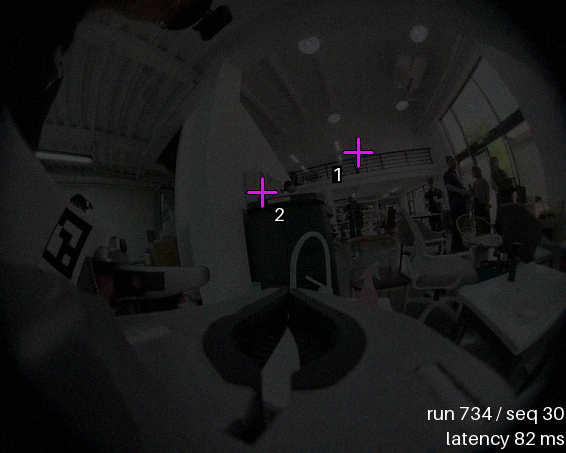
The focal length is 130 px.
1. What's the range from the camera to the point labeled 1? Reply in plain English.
The distance from the camera to the point labeled 1 comes out to 5.28 meters.
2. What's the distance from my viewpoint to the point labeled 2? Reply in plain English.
The distance from the camera to the point labeled 2 is 2.22 meters.
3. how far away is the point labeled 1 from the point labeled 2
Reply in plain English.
Between the point labeled 2 and the point labeled 1, the distance is 5.55 meters.
